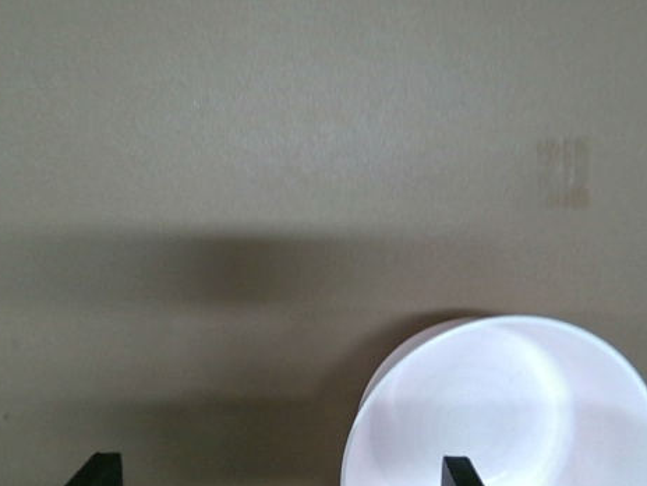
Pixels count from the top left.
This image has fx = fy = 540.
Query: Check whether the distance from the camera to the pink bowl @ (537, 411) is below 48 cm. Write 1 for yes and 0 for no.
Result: 1
